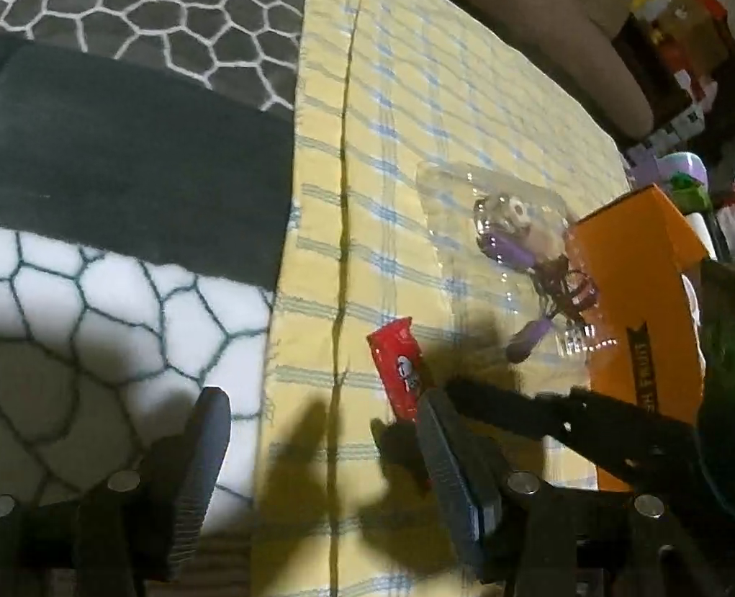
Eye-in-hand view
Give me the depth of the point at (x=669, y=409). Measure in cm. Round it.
~25 cm
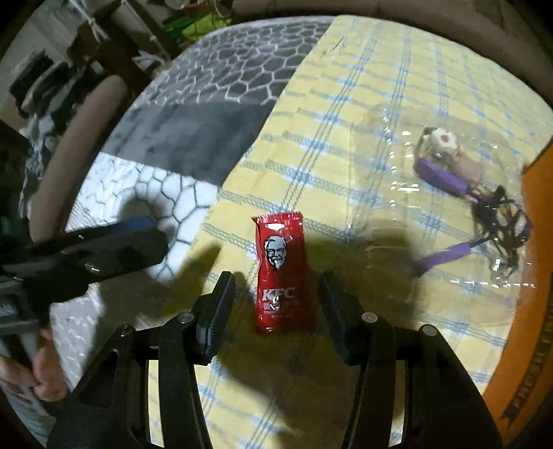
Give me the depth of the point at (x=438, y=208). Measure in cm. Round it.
~11 cm
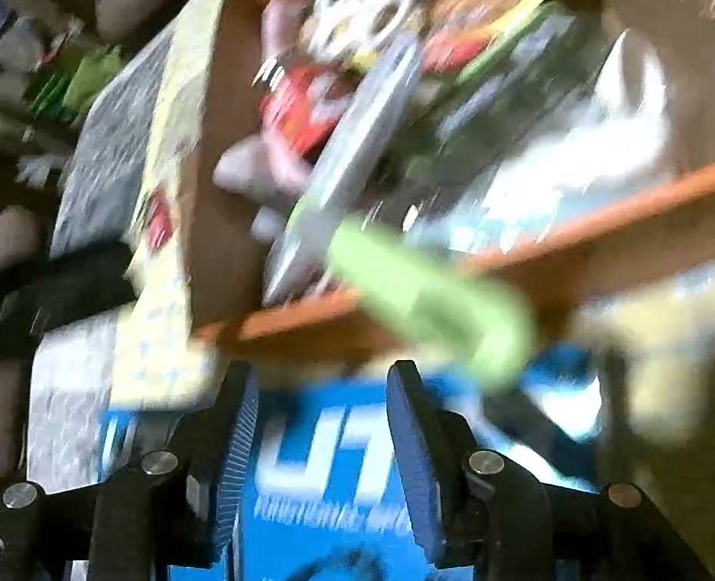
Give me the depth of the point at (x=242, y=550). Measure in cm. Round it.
~20 cm
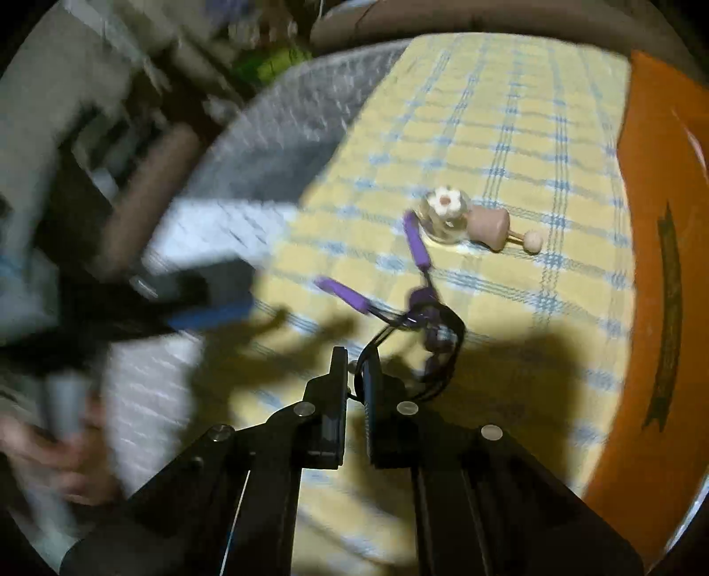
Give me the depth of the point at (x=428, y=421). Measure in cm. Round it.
~7 cm
